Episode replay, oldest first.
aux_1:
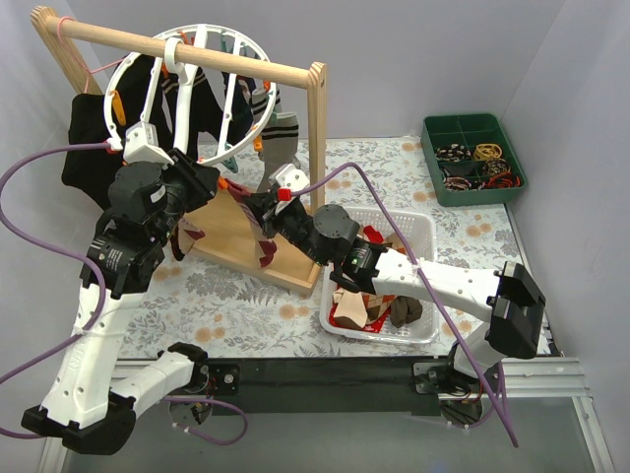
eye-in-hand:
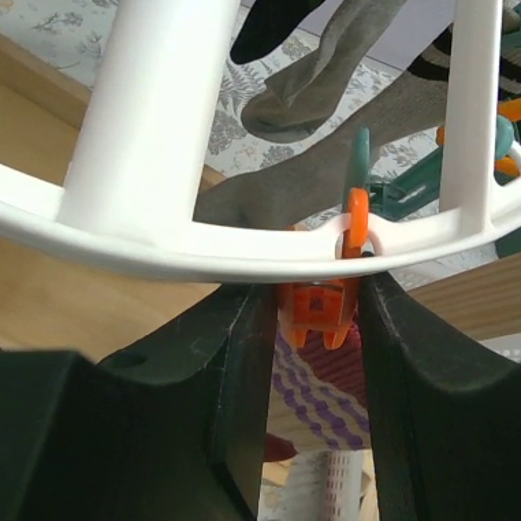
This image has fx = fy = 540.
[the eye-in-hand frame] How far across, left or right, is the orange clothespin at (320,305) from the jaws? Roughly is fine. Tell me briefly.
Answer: 2 mm right.
